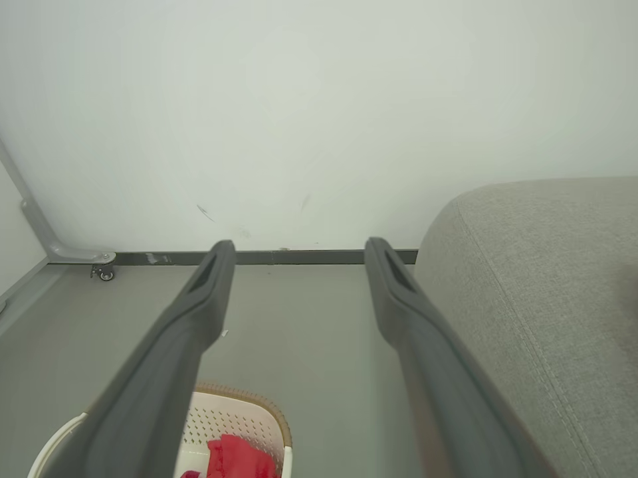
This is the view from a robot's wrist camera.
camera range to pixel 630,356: 9 inches
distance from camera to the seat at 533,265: 12 inches
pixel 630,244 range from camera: 12 inches
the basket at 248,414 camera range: 17 inches
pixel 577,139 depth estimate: 25 inches
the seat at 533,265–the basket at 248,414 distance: 15 inches
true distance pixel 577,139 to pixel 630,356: 22 inches
